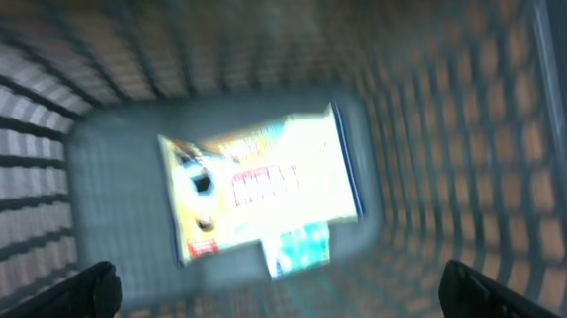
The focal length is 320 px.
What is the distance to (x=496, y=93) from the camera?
9.35 inches

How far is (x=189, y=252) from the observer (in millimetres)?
354

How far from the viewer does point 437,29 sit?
257 mm

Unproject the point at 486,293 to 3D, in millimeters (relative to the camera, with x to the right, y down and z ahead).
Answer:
(47, 31, 74)

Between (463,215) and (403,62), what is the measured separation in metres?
0.155

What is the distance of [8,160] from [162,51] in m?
0.151

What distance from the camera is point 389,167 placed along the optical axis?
0.387m

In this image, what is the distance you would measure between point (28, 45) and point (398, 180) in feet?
1.175

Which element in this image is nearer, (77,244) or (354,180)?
(77,244)

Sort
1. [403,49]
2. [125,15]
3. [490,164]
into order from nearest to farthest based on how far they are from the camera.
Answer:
[125,15]
[490,164]
[403,49]

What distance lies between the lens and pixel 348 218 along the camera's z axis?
1.335 feet

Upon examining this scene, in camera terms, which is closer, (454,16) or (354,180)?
(454,16)

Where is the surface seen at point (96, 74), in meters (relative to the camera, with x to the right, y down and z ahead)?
(-0.156, -0.070, 0.266)

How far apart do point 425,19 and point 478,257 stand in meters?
0.211

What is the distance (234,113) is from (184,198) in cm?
11.5

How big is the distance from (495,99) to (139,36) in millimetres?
262

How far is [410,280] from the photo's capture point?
1.056ft

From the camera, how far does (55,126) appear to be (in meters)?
0.310

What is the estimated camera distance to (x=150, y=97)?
0.344 metres

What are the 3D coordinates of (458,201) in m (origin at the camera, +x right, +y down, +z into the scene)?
(0.165, 0.041, 0.301)

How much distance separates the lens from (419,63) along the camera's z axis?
294mm

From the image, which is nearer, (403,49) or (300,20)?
(300,20)

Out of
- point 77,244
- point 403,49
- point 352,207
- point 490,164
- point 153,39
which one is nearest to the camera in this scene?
point 153,39
